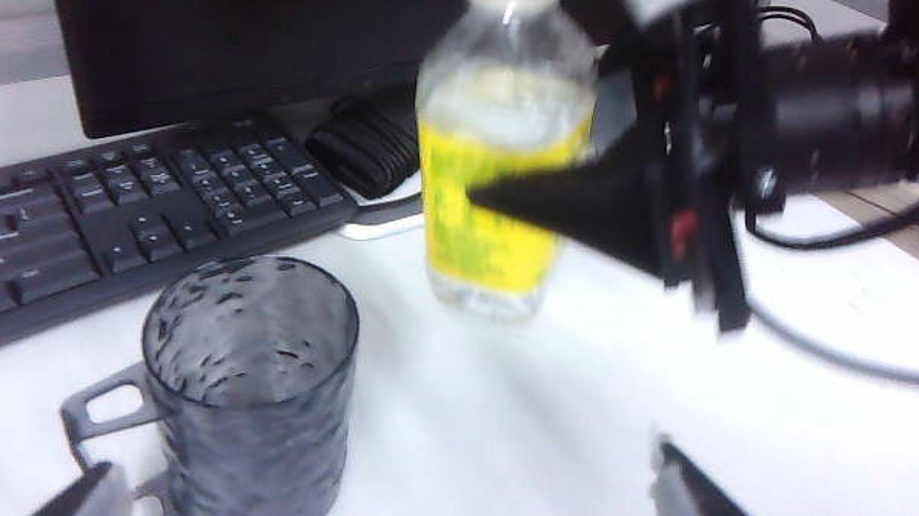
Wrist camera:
how far forward along the gripper's axis is the bottle relative to the finger tips
Use cm. 16.6 cm.
What is the distance that the fingertips are from the cup in cm? 25.4 cm.
What's the horizontal offset of the bottle from the tool tip in this view in cm? Right 2.6 cm.
